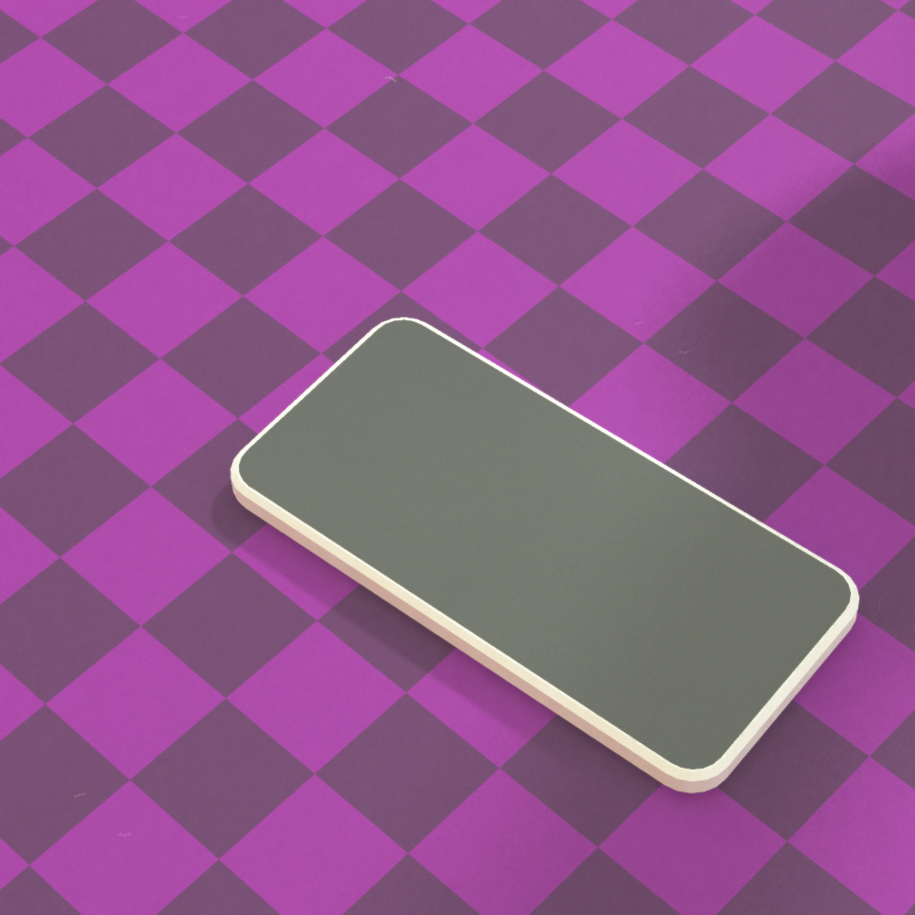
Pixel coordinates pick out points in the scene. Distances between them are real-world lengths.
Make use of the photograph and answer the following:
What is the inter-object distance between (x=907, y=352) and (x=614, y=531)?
3.85 inches

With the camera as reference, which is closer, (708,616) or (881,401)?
(708,616)

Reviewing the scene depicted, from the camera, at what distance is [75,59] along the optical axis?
2.172 ft

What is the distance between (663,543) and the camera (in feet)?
1.782

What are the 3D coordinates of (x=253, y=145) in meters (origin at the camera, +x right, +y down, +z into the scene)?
(-0.056, -0.085, 0.639)

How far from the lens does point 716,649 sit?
52.5cm

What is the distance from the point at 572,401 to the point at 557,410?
0.52 inches

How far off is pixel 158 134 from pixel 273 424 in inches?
4.57

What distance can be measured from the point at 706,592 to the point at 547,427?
0.198ft

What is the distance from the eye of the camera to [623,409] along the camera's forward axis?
57.9 centimetres

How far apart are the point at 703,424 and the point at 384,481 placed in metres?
0.081

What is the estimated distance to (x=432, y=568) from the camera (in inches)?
21.26

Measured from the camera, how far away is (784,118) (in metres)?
0.641

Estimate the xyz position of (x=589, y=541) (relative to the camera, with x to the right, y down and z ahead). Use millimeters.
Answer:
(31, 19, 544)

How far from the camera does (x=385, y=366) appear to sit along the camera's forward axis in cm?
57.8

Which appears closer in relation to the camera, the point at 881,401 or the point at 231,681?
the point at 231,681

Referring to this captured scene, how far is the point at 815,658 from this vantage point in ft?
1.720

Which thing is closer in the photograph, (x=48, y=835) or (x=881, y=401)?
(x=48, y=835)

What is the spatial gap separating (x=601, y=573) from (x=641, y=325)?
85mm

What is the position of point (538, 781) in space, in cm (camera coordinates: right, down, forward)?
(1.8, 7.1, 51.4)

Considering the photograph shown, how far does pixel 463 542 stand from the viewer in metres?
0.545
